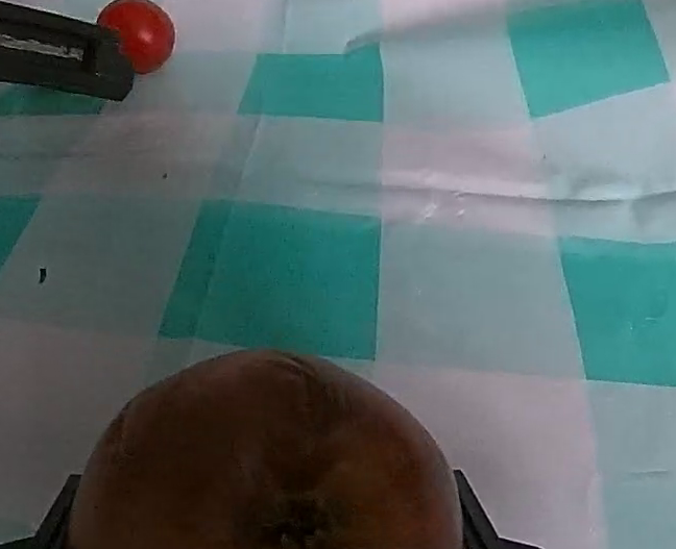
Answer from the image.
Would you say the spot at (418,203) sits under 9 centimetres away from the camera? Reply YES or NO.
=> NO.
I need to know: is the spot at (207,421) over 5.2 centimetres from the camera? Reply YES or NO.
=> YES.
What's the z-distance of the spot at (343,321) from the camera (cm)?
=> 16.8 centimetres.
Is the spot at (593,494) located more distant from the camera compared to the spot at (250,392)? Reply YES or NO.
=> YES.
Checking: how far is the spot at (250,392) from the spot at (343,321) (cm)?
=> 8.1 centimetres.
